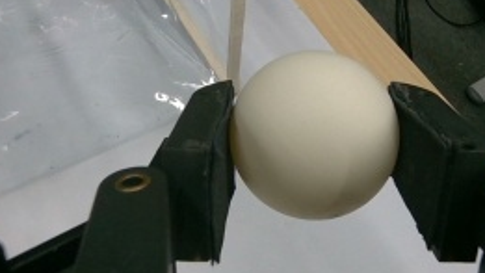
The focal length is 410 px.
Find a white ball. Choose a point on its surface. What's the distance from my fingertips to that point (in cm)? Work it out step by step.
Where the fingertips would meet: at (310, 114), depth ≈ 11.2 cm
White ball: at (314, 123), depth ≈ 8.2 cm
Forward = object depth - fingertip depth = 8.2 - 11.2 = -3.0 cm
Right of the fingertips ≈ -0.1 cm
Down from the fingertips ≈ 0.0 cm
Total distance = sqrt(forward^2 + right^2 + down^2) = sqrt((-3.0)^2 + (-0.1)^2 + 0.0^2) = 3.0 cm
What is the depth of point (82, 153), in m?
0.288
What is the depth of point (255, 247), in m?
0.282
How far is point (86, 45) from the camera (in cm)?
33.7
